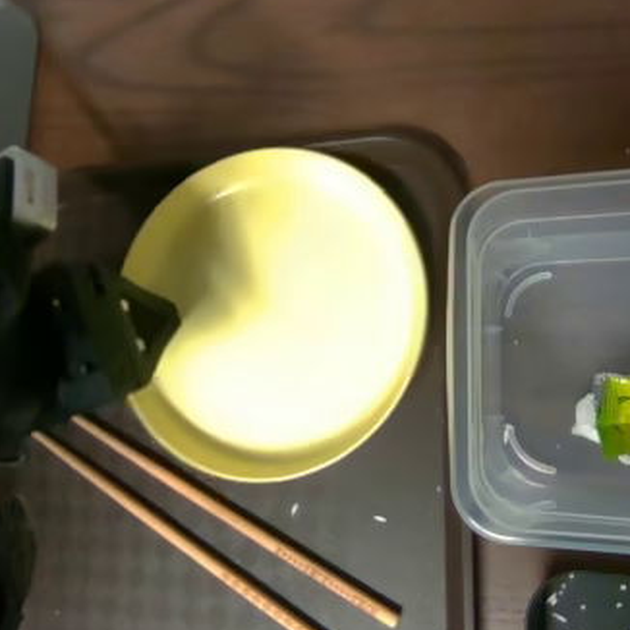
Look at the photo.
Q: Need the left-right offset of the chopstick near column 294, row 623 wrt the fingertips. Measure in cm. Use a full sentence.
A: Laterally, the chopstick near column 294, row 623 lies away from the gripper tips by 2.2 centimetres to the left.
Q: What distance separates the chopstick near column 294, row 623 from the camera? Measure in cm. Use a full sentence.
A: Along the camera's viewing axis, the chopstick near column 294, row 623 is 33.3 centimetres out.
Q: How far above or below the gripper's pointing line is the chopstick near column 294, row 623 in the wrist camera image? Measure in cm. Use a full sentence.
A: Viewed through the wrist-mounted camera, the chopstick near column 294, row 623 is displaced vertically from the gripper's boresight by 21.4 centimetres down.
